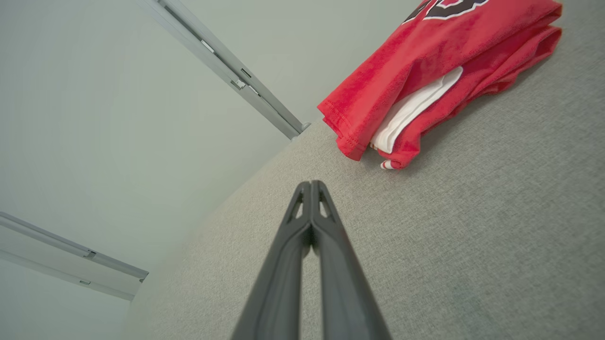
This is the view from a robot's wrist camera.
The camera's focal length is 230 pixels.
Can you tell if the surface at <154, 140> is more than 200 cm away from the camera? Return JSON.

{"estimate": false}

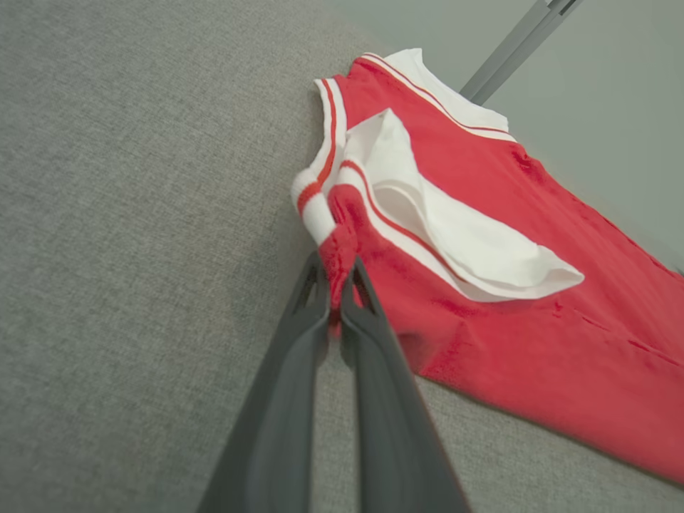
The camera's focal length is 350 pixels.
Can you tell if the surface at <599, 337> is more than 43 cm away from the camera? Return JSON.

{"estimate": false}

